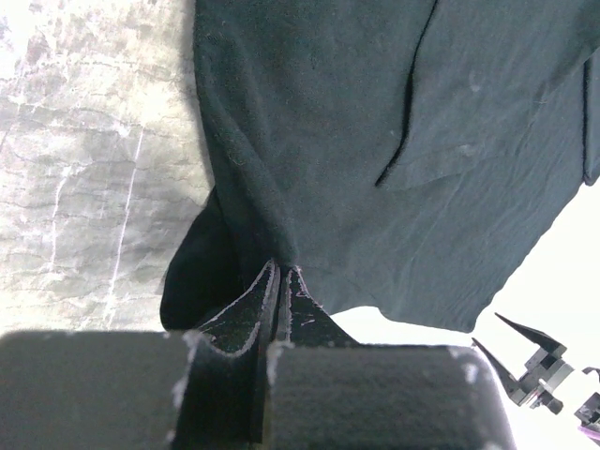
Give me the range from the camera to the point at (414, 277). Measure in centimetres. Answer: about 33.9 centimetres
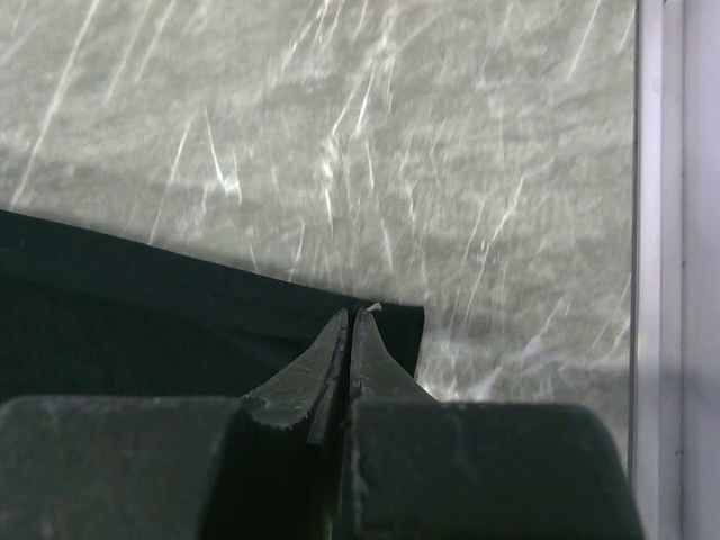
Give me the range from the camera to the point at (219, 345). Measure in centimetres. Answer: about 21.4 centimetres
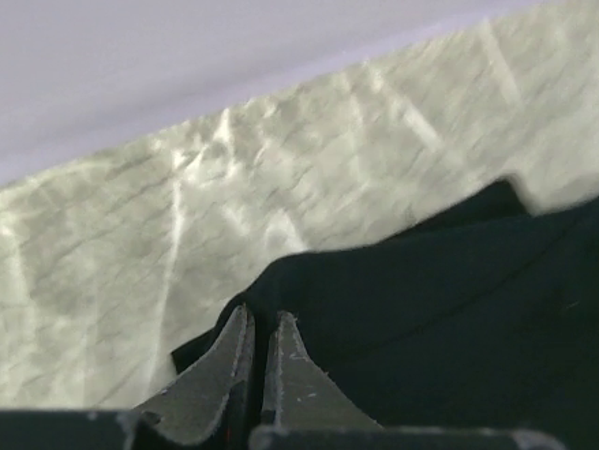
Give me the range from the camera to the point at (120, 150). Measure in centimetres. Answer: about 23.3 centimetres
